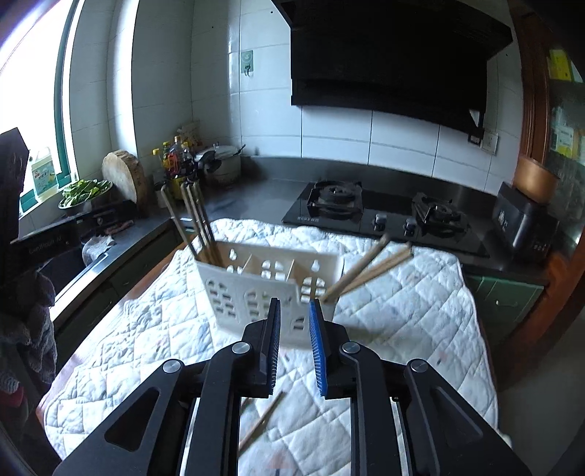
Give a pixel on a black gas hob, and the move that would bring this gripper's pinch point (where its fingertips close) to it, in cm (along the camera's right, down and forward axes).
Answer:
[384, 216], offset (30.4, -14.4, 56.3)

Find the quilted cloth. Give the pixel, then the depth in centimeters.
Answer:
[402, 314], 37.3 centimeters

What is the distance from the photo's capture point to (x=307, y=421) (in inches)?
8.97

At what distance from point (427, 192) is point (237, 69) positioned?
112.8 cm

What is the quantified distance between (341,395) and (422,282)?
467mm

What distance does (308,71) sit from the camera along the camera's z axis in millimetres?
727

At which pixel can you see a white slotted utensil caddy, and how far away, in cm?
[255,289], 26.8 cm

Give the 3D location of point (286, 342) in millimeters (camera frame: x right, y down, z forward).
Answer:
(-8, 141, 323)

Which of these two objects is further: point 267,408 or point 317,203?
point 317,203

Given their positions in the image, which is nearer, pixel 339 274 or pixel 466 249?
pixel 339 274

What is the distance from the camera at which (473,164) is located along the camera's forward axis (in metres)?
0.769

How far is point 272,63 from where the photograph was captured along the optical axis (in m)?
0.804

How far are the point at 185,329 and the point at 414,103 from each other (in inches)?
42.50

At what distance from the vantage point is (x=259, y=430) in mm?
217

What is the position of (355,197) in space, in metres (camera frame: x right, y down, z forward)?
(0.235, -0.190, 0.793)

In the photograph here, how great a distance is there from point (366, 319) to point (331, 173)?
0.814 m

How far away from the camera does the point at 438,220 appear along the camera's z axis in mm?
709

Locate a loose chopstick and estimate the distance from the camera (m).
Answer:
(261, 420), 0.226 m

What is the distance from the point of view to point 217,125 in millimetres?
1055

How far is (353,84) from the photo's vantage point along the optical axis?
733 mm

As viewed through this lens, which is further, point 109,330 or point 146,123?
point 146,123
